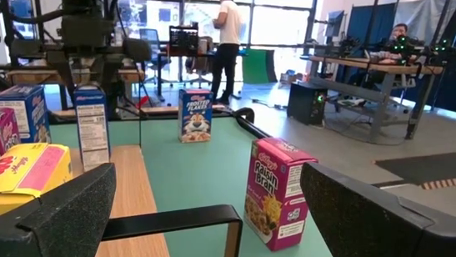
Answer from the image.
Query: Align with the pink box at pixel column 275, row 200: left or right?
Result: right
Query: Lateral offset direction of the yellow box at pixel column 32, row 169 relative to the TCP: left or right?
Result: left
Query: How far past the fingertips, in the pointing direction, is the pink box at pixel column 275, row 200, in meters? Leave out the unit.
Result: 0.173
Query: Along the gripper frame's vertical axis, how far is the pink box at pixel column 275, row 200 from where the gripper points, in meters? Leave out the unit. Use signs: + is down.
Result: 0.130
